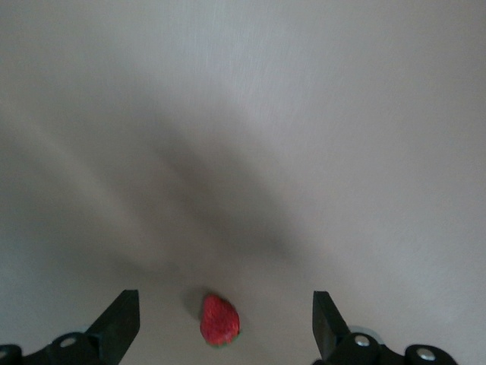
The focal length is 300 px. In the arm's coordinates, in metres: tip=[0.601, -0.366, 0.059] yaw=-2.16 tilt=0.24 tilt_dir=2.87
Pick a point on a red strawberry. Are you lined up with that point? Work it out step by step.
Red strawberry: at (220, 321)
Where the gripper would land: (225, 240)
Offset right in the image ≈ -0.007 m
Offset up in the image ≈ -0.059 m
Image right, in the arm's axes = (cos(yaw), sin(yaw)) = (cos(-2.16), sin(-2.16)) = (-0.556, -0.831)
Image up, in the arm's axes = (-sin(yaw), cos(yaw)) = (0.831, -0.556)
Move = offset right × image right + offset up × image up = -0.007 × (-0.556, -0.831) + (-0.059) × (0.831, -0.556) = (-0.045, 0.039) m
Target = tip + move = (0.601, -0.366) + (-0.045, 0.039) = (0.556, -0.327) m
Distance to move = √((-0.045)² + 0.039²) = 0.060 m
Lined up (within 0.02 m)? 0.060 ≥ 0.02, so no
